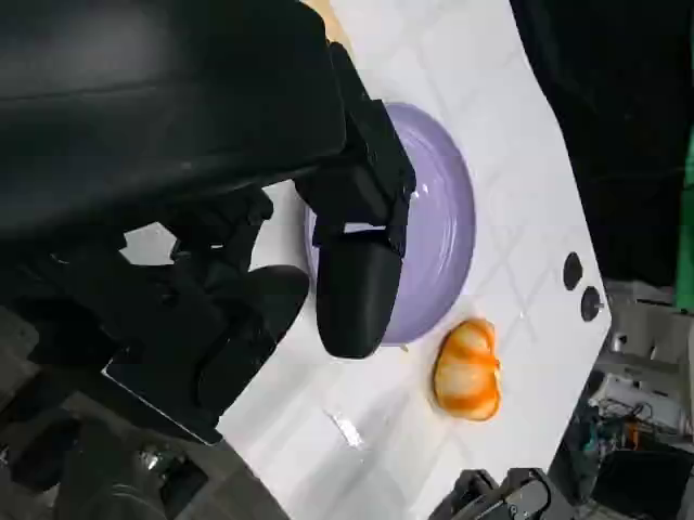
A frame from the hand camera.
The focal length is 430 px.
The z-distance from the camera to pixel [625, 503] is 224.7 centimetres.
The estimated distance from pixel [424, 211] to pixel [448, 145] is 6.3 centimetres.
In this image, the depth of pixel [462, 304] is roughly 45.6 centimetres.
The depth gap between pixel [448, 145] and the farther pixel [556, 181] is 18.9 centimetres.
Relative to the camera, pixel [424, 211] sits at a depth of 39.7 centimetres.
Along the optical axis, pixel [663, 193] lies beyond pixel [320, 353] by 45.3 centimetres.
